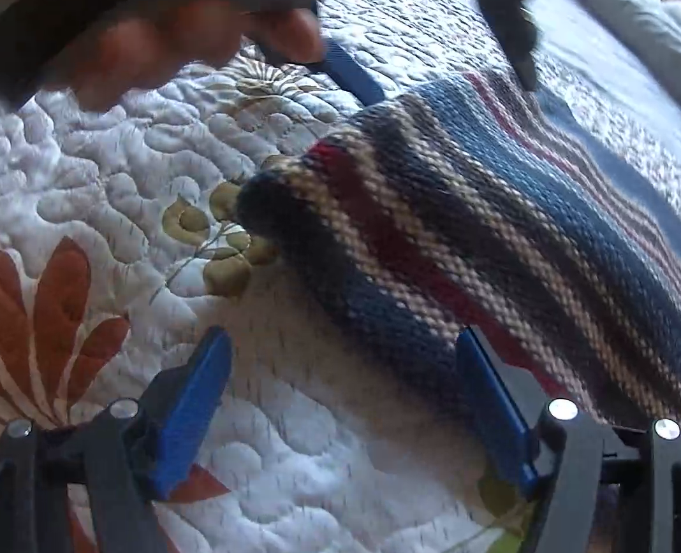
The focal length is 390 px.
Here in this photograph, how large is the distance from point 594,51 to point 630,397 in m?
0.626

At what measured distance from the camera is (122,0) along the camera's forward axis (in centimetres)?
8.0

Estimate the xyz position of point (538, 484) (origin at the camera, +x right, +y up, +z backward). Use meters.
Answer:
(0.042, -0.046, -0.068)

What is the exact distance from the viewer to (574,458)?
65mm

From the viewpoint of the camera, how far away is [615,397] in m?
0.151

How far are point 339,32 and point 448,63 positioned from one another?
107 mm

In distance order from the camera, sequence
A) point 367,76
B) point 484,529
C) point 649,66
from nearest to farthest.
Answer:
point 484,529
point 367,76
point 649,66

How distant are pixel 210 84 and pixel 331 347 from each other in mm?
185

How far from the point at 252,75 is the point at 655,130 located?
1.755ft

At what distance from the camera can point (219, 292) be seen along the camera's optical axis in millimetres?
163

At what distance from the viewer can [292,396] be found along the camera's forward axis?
0.146 m

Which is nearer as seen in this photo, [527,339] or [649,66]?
[527,339]

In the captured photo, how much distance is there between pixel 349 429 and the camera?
0.142 meters

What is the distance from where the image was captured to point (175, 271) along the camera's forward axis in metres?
0.163

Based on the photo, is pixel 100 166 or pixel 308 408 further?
pixel 100 166

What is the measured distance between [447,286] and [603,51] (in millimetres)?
683

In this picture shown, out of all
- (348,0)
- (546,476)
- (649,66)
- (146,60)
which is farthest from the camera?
(649,66)

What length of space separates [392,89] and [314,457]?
251 millimetres

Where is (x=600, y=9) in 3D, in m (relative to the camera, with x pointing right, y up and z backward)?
(0.558, 0.549, -0.537)

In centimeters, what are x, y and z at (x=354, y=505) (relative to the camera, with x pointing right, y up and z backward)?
(0.5, -8.6, -12.8)

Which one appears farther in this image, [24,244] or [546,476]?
[24,244]

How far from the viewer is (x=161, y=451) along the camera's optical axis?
0.074 m

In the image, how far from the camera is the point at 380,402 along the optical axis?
14.9 centimetres
